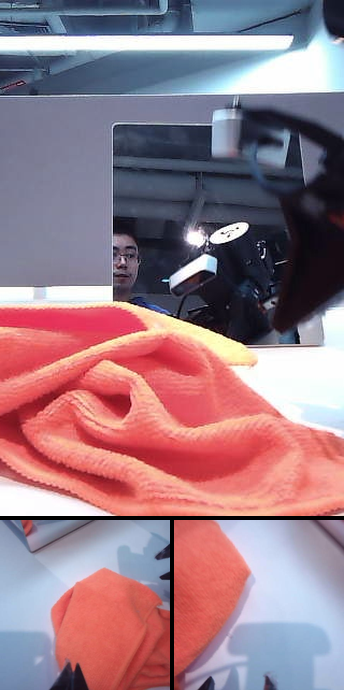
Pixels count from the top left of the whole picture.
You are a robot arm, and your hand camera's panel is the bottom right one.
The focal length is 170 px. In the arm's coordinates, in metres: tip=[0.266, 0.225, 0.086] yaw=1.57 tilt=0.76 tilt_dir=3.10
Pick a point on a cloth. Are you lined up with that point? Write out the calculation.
Cloth: pixel (181, 597)
Where the gripper would land if it went straight down: (243, 668)
Gap right in the picture ≈ -0.039 m
Gap up in the picture ≈ 0.048 m
Picture right, in the arm's axes = (cos(yaw), sin(yaw)) = (cos(1.57), sin(1.57)) = (0.001, 1.000)
Picture up, in the arm's axes = (-sin(yaw), cos(yaw)) = (-1.000, 0.001)
Move = gap right × picture right + gap up × picture up = -0.039 × (0.001, 1.000) + 0.048 × (-1.000, 0.001) = (-0.048, -0.039) m
New position = tip + move = (0.266, 0.225) + (-0.048, -0.039) = (0.218, 0.186) m
Distance to move = √((-0.048)² + (-0.039)²) = 0.062 m
Lined up (within 0.02 m)? 0.062 ≥ 0.02, so no
